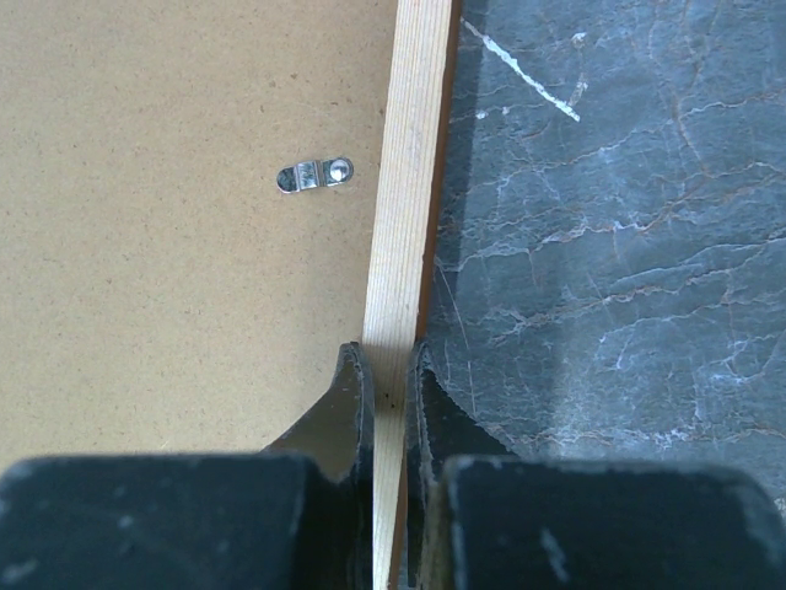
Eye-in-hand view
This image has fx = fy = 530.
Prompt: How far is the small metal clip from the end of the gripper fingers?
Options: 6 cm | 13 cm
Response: 6 cm

